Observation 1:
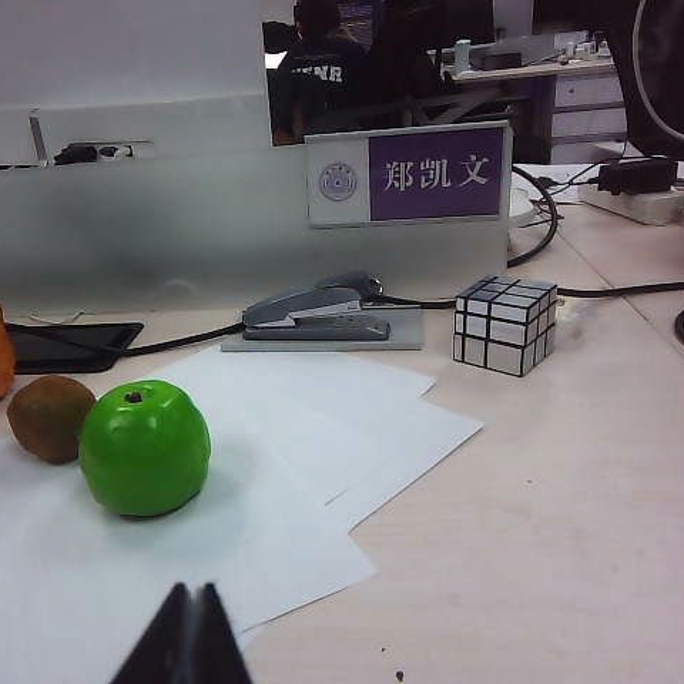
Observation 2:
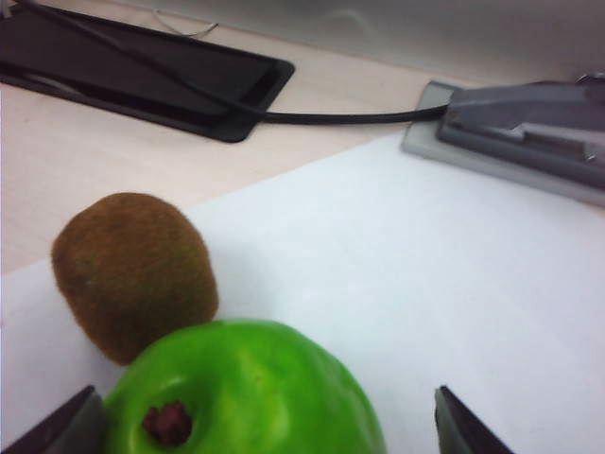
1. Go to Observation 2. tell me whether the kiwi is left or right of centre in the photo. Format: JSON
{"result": "left"}
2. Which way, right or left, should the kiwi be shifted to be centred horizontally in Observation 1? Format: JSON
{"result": "right"}
